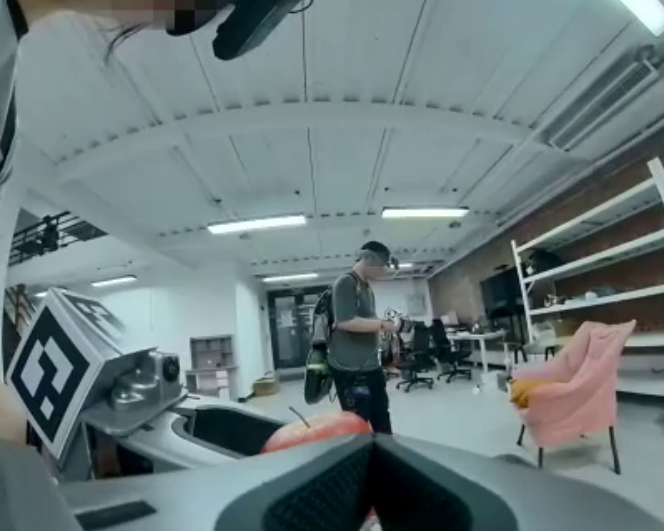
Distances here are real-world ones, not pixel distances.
The point at (x=350, y=190) and the point at (x=305, y=177) sit about 0.57 metres from each other.
The point at (x=564, y=285) and the point at (x=431, y=212) sit about 1.88 metres from each other.
The point at (x=157, y=212) and the point at (x=315, y=117) sit about 2.37 metres from each other.
Along the camera's viewing axis, the point at (x=305, y=177) is 2.68 metres out.
The point at (x=564, y=285) is at a depth of 2.20 metres.
Of the two, the point at (x=315, y=117) and the point at (x=431, y=212), the farther is the point at (x=431, y=212).
